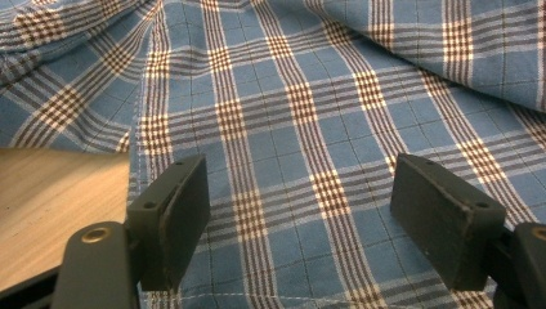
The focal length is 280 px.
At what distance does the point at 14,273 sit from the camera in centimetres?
14.6

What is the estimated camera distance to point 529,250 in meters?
0.05

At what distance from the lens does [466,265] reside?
6.5cm

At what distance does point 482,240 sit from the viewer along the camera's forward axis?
62mm

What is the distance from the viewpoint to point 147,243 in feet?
0.22

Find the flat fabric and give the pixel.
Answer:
(290,95)

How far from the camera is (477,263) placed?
0.06m

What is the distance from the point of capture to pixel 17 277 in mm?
144
